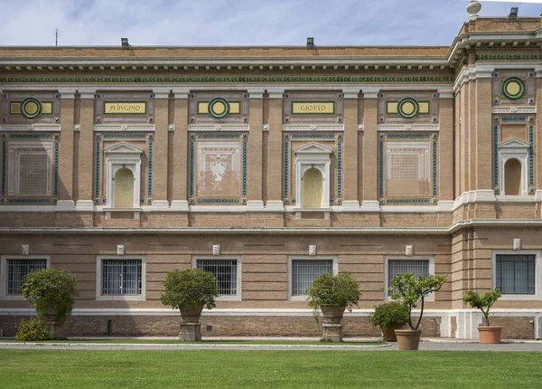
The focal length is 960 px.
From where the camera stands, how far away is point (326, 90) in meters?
46.4

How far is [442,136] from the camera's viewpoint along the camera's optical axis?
151ft

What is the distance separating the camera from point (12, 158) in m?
46.6

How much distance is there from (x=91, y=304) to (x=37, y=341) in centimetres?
706

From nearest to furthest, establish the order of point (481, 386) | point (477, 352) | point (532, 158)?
point (481, 386) < point (477, 352) < point (532, 158)

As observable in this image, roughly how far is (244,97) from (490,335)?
16587 mm

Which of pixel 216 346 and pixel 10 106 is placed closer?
pixel 216 346

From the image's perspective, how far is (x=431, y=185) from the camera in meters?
45.8

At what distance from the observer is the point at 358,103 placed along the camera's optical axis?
4631cm

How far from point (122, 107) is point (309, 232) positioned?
10927 millimetres

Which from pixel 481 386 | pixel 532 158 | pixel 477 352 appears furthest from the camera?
pixel 532 158

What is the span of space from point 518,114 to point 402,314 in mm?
10563

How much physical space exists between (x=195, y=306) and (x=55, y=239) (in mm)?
10067

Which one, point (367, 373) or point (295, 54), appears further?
point (295, 54)

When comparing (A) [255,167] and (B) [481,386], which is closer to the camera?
(B) [481,386]

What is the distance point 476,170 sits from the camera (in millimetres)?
42688

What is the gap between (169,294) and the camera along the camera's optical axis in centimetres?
3972

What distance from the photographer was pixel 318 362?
2672cm

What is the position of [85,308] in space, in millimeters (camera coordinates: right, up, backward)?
(-8802, -5376, -45500)

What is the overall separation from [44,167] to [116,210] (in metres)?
4.14

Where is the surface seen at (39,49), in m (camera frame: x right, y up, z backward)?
(-11.41, 7.14, -47.25)

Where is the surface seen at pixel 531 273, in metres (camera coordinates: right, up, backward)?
(11.58, -3.51, -42.62)

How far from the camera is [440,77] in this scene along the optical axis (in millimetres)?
46281
